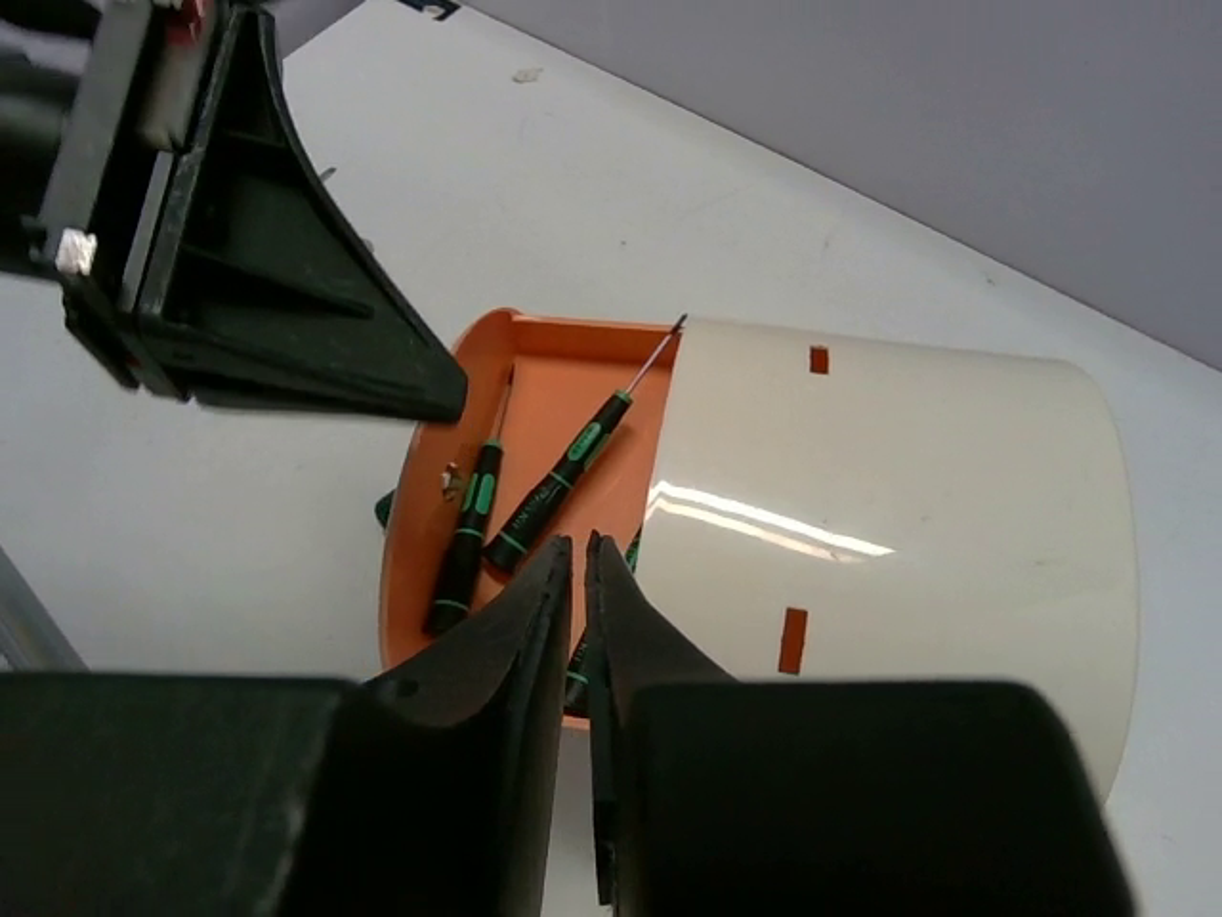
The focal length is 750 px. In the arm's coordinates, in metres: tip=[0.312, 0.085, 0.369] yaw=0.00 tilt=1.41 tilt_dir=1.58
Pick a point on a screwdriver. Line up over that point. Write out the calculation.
Screwdriver: pixel (520, 533)
Spot straight below the gripper: (649, 784)
Error right in the picture: about -0.048 m
Error up in the picture: about 0.082 m
Picture right, in the arm's axes = (cos(yaw), sin(yaw)) = (cos(0.00), sin(0.00)) = (1.000, 0.000)
Picture up, in the arm's axes = (-sin(yaw), cos(yaw)) = (0.000, 1.000)
Move = error right * picture right + error up * picture up = -0.048 * (1.000, 0.000) + 0.082 * (0.000, 1.000) = (-0.048, 0.082) m
Goal = tip + move = (0.312, 0.085) + (-0.048, 0.082) = (0.264, 0.167) m
Length of the move = sqrt((-0.048)^2 + 0.082^2) = 0.095 m
Lined up before moving (within 0.02 m)? 0.095 >= 0.02, so no
